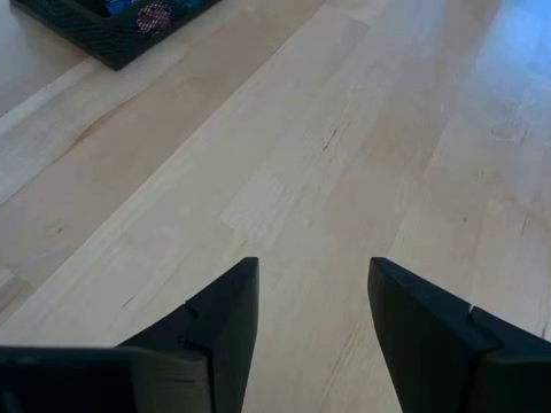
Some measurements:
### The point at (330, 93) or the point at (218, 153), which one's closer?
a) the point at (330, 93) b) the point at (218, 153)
b)

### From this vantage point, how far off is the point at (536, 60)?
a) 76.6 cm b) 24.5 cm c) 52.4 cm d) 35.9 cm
d)

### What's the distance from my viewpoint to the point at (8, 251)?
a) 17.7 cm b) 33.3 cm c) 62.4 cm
a)

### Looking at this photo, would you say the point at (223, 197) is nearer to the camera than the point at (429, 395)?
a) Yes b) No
b)

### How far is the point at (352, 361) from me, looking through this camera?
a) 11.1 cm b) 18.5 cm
b)

